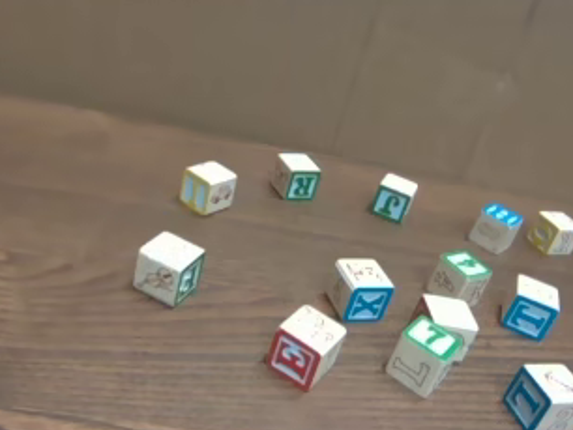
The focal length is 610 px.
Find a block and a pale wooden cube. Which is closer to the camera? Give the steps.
Block: pixel (545, 399), depth ≈ 33.8 cm
Pale wooden cube: pixel (208, 178), depth ≈ 46.0 cm
Comparison: 33.8 < 46.0
Closer: block
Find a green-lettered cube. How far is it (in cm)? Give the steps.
Position in the image: (296, 174)
Opposite edges: (272, 176), (319, 176)
Apparent size = 319 − 272 = 47 px
Physical size ≈ 4.1 cm
Depth = focal length × physical size / apparent size = 610 × 4.1 / 47 = 53.2 cm
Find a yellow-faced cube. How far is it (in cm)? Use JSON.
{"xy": [555, 232], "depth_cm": 54.0}
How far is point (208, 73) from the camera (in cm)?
59.6
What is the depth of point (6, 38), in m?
0.577
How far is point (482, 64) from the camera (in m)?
0.593
